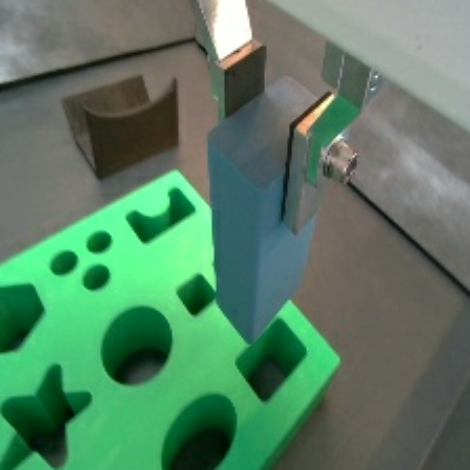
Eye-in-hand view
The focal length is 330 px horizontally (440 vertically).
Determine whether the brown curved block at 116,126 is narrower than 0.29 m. Yes.
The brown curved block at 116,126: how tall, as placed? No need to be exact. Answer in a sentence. I'd say 0.07 m.
